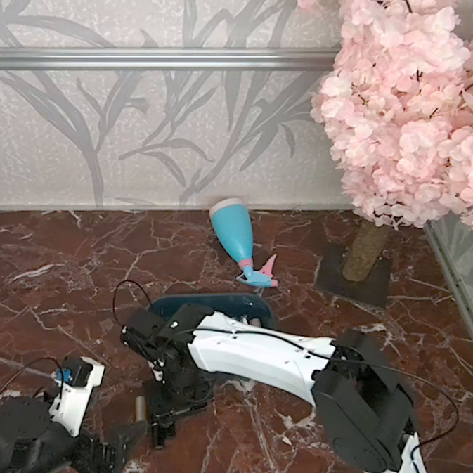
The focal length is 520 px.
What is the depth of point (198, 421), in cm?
90.6
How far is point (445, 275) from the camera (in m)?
1.147
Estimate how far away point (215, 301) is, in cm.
106.3
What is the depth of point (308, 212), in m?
1.231
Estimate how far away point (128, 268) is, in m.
1.123
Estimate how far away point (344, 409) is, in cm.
50.8
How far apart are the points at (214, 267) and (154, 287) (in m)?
0.140
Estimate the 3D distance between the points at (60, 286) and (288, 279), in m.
0.486
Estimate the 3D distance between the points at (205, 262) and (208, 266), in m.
0.010
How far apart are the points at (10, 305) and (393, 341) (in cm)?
76.8
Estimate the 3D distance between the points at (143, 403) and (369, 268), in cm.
53.4
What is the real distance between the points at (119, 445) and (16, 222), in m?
0.714
